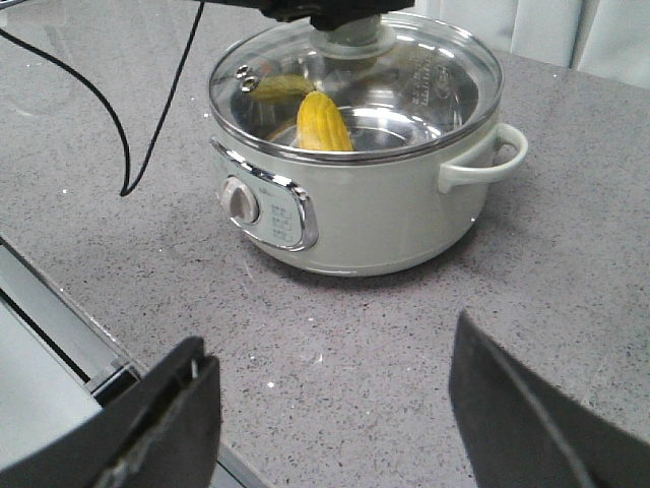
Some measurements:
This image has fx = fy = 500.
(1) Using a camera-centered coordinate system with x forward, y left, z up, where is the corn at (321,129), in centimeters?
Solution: (43.8, 0.0, 9.0)
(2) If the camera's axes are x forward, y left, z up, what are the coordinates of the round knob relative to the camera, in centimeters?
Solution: (38.6, 6.3, 2.0)
